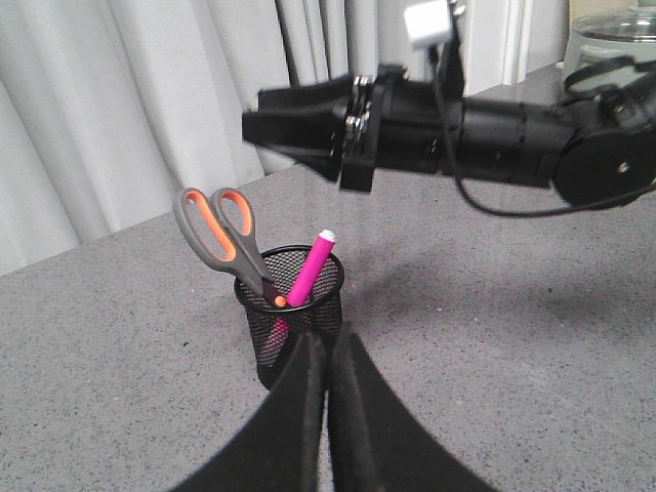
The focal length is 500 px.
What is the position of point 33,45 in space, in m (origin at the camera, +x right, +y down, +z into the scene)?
(-0.320, -0.195, 0.552)

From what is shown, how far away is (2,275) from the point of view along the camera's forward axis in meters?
0.606

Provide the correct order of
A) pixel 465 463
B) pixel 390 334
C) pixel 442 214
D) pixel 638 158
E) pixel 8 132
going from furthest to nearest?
pixel 442 214 > pixel 8 132 > pixel 390 334 > pixel 465 463 > pixel 638 158

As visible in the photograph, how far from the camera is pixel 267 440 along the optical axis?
0.071 metres

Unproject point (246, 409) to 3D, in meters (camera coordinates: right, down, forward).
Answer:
(-0.067, 0.150, 0.413)

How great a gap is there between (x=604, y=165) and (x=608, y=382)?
0.666 ft

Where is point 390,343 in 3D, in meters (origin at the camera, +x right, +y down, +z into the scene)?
(0.056, 0.109, 0.465)

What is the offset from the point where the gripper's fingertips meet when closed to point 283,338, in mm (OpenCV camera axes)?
(-36, 57, 286)

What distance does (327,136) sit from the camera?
0.313 meters

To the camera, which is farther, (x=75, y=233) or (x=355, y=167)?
(x=75, y=233)

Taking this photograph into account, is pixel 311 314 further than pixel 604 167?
Yes

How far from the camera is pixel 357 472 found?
69 mm

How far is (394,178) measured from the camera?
751mm

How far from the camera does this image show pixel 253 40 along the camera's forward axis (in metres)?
0.741

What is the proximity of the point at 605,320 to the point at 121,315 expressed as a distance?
474 mm

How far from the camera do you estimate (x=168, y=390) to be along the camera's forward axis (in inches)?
17.21

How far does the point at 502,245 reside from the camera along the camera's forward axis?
23.02 inches

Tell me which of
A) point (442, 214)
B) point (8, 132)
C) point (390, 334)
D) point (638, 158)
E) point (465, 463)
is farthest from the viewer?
point (442, 214)

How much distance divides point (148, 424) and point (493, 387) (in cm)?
28.0

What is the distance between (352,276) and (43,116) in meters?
0.402

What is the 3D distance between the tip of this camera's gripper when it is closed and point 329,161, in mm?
217

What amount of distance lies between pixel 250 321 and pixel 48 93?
38.4cm

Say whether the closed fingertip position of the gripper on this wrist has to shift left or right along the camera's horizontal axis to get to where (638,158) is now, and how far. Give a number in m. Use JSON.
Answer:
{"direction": "right", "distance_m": 0.179}

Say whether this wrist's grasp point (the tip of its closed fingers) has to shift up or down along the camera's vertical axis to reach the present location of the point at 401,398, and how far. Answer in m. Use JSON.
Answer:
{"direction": "down", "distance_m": 0.107}

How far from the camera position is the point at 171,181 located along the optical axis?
28.32 inches

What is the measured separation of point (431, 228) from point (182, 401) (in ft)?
1.156

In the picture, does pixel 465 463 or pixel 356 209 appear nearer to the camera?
pixel 465 463
